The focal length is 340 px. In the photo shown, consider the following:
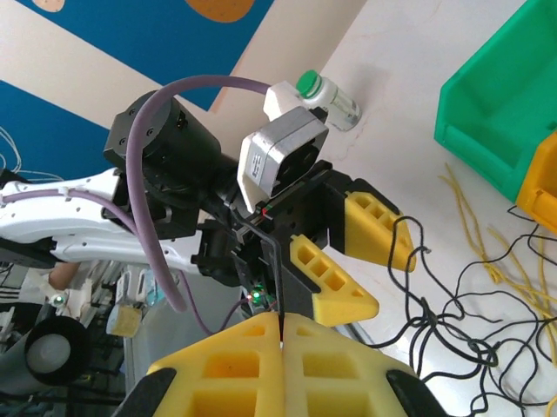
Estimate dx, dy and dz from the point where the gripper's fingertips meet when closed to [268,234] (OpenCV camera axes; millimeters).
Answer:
(-6, -18, 119)

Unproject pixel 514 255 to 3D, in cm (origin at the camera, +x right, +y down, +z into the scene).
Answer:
(22.2, 4.4, 31.5)

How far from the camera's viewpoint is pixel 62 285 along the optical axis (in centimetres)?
118.3

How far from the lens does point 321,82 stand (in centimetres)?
48.5

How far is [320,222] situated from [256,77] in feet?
1.71

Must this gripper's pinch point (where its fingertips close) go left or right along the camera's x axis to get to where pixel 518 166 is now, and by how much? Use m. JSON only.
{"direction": "right", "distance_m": 0.202}

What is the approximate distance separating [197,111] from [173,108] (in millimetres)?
488

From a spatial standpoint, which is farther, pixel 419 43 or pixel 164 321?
pixel 164 321

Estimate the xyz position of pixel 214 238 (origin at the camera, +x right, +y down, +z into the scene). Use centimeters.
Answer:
(-8.6, 4.1, 47.3)

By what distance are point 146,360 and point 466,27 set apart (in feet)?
2.89

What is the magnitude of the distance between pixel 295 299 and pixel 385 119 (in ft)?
1.23

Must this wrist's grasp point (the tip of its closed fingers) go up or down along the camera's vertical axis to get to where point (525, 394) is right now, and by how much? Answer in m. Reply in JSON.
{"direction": "down", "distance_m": 0.118}

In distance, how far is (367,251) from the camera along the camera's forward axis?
0.24 m

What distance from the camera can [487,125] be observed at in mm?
374

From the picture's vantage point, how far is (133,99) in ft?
2.09

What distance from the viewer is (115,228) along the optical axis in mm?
341

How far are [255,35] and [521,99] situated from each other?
0.48m

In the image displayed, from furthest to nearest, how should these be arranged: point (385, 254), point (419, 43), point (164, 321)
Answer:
point (164, 321) > point (419, 43) > point (385, 254)

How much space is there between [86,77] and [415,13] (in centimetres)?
55.5

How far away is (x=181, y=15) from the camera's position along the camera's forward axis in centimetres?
59.4

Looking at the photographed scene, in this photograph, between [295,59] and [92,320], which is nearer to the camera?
[295,59]

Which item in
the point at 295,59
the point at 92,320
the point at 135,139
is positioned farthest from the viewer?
the point at 92,320

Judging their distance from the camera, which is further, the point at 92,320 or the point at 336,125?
the point at 92,320

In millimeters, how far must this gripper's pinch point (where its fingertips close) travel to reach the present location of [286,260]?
109

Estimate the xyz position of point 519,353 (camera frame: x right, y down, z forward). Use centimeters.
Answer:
(20.5, 12.3, 28.7)

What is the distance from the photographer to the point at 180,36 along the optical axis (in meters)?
0.61

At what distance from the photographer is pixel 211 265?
0.45 metres
